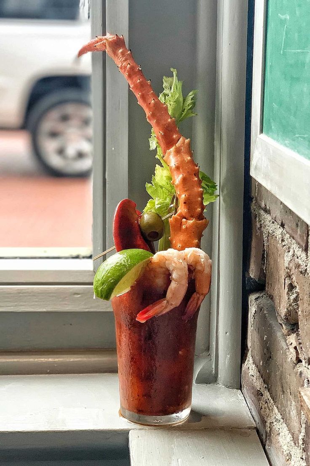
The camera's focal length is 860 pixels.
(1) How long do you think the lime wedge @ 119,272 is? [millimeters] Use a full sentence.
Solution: In the real world, the longest dimension of the lime wedge @ 119,272 is about 59 millimeters.
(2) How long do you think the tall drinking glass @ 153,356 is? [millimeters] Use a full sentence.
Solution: In the real world, the longest dimension of the tall drinking glass @ 153,356 is about 139 millimeters.
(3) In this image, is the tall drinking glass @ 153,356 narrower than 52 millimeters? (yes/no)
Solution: No
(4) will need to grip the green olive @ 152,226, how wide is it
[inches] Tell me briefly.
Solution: The green olive @ 152,226 has a width of 0.9 inches.
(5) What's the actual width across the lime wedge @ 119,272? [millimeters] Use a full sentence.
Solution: To grasp the lime wedge @ 119,272, the gripper must open about 31 millimeters.
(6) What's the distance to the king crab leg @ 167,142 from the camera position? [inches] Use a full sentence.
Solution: From the lens, the king crab leg @ 167,142 is about 32.1 inches away.
